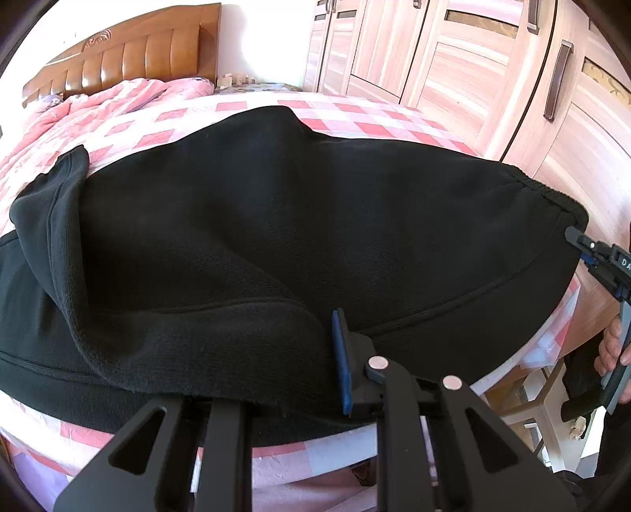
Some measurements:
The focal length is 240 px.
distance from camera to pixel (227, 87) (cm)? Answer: ~122.5 cm
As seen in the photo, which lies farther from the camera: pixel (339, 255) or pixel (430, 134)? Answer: pixel (430, 134)
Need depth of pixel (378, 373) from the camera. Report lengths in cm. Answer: ~7.3 cm
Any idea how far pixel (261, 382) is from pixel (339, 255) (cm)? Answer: ~10.2 cm
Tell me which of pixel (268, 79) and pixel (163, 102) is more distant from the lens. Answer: pixel (268, 79)
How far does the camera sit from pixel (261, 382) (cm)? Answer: ~6.6 cm
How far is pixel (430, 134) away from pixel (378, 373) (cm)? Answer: ~48.7 cm
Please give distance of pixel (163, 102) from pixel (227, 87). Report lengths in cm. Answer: ~66.7 cm
